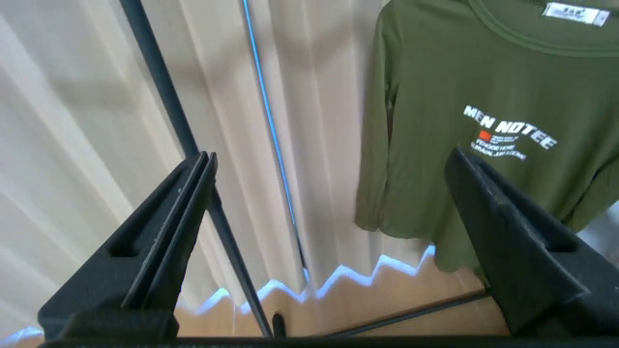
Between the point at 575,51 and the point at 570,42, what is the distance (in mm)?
12

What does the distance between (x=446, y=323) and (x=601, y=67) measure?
0.91m

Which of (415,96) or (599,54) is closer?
(599,54)

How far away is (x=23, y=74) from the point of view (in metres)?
0.54

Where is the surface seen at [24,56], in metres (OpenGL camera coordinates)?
(-0.472, 0.196, -0.516)

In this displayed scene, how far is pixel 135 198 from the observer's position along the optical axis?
77.3cm

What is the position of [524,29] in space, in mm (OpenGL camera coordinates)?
(245, 164, -350)

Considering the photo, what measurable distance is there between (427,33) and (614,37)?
18.6 cm

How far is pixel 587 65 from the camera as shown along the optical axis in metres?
0.33

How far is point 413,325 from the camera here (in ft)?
3.32

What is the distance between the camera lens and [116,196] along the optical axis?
76.1 cm

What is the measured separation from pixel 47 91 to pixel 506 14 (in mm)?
731

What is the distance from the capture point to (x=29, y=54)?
51.5cm

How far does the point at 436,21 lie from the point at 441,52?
1.56 inches

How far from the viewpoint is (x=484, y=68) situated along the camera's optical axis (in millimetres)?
394

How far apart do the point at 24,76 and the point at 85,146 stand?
161 millimetres

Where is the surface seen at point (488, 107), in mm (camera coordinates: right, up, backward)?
(244, 90, -420)

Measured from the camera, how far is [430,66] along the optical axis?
1.422 feet

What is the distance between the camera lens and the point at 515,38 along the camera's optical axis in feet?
1.17
